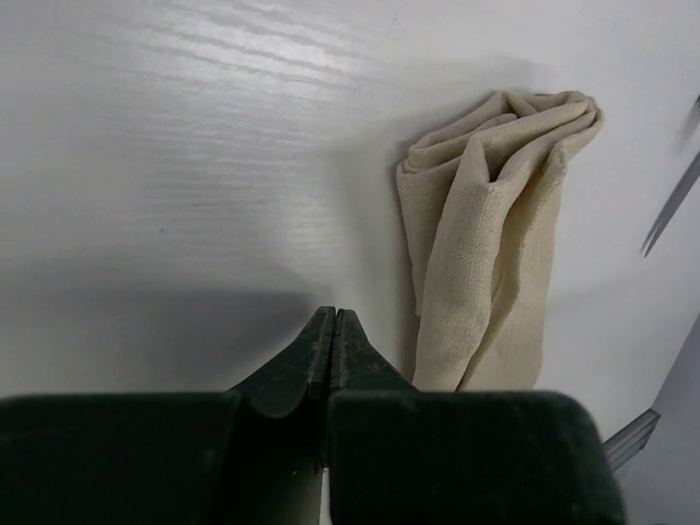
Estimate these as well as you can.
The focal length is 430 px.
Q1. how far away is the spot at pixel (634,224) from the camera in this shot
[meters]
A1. 0.309

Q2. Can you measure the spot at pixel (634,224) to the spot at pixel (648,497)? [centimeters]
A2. 60.0

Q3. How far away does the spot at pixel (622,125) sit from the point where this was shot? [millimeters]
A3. 241

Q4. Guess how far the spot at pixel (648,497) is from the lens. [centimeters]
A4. 67.5

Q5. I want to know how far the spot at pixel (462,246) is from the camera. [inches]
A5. 5.1

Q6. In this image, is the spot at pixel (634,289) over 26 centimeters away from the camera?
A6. yes

